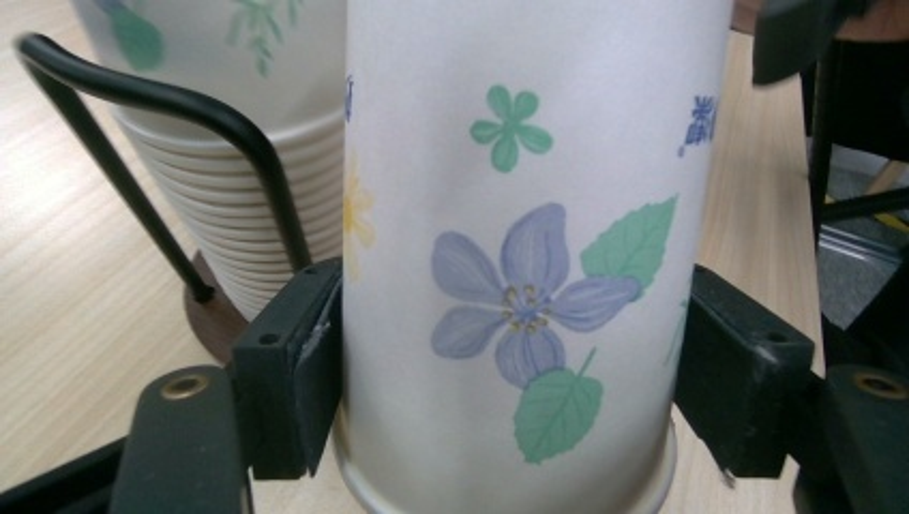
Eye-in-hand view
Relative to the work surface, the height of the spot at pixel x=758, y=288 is 0 millimeters.
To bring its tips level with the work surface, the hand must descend 95 millimeters.
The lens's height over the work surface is 188 millimeters.
